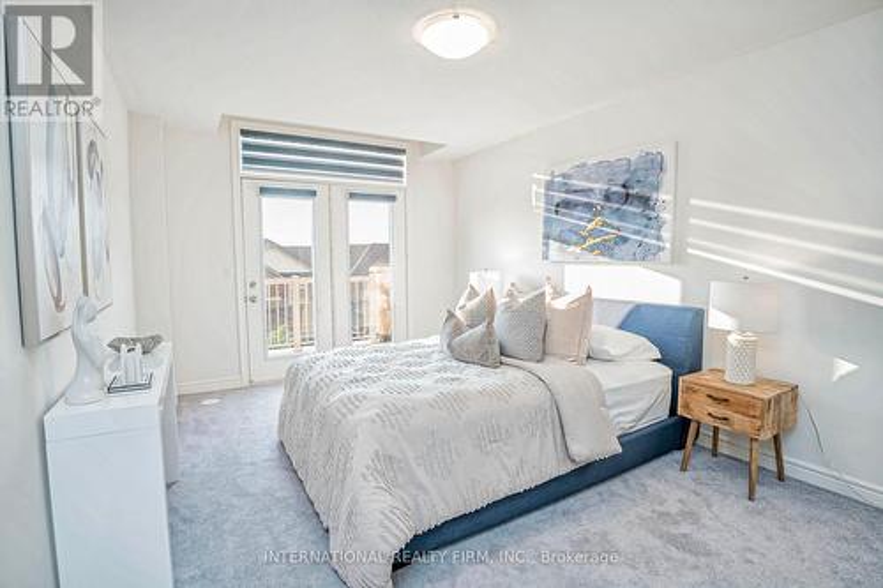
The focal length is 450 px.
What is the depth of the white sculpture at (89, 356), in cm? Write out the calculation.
Endpoints: (88, 295), (78, 405)
True size: about 38.1 cm
Apparent size = sqrt((88 - 78)^2 + (405 - 295)^2) = 110 px
Distance = focal length * true size / apparent size = 450 * 38.1 / 110 = 155.9 cm
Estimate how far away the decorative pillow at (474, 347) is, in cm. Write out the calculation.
Endpoints: (449, 345), (499, 345)
True size: about 30.2 cm
Apparent size = 499 - 449 = 50 px
Distance = focal length * true size / apparent size = 450 * 30.2 / 50 = 271.8 cm
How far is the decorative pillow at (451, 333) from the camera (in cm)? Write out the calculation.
Endpoints: (460, 318), (439, 346)
True size: about 23.2 cm
Apparent size = sqrt((460 - 439)^2 + (346 - 318)^2) = 35 px
Distance = focal length * true size / apparent size = 450 * 23.2 / 35 = 298.3 cm
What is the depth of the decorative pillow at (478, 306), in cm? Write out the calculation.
Endpoints: (470, 284), (470, 328)
True size: about 29.3 cm
Apparent size = 328 - 284 = 44 px
Distance = focal length * true size / apparent size = 450 * 29.3 / 44 = 299.7 cm
